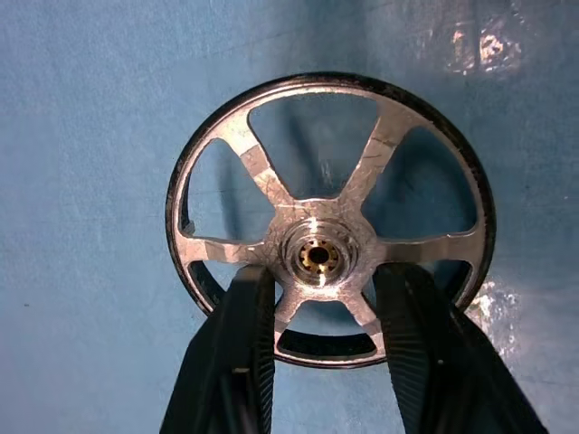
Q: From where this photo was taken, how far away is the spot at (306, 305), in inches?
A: 4.7
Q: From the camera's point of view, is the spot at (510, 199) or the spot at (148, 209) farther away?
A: spot at (148, 209)
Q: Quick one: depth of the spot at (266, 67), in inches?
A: 4.3
